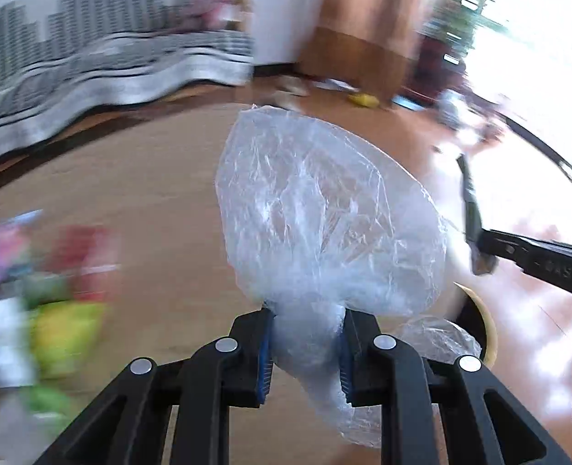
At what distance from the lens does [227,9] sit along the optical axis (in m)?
0.894

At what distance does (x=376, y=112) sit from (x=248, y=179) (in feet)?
6.061

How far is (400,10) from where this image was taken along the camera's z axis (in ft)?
4.162

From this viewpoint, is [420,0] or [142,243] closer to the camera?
[142,243]

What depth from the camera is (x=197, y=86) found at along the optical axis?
0.944 metres

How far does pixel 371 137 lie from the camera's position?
1.417 meters

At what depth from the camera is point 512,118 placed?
219.4 centimetres

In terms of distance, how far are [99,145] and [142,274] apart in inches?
11.54

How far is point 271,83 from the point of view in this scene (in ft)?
6.049

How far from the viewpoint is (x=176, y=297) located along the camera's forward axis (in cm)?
23.5

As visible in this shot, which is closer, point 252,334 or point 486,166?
point 252,334

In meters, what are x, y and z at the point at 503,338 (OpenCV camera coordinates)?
(0.708, 0.361, 0.670)

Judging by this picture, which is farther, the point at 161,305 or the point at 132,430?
the point at 161,305

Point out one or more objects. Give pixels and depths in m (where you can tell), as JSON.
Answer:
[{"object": "wrapper", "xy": [467, 195], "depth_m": 0.204}, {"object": "clear plastic bag", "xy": [327, 217]}, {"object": "round wooden table", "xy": [154, 208], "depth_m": 0.304}]

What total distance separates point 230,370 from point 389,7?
2.070 m

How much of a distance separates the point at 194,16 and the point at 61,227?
3.626 feet

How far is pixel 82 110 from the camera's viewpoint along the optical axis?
701 millimetres

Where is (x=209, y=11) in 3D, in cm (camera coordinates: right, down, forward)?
(-33.6, -90.6, 86.8)
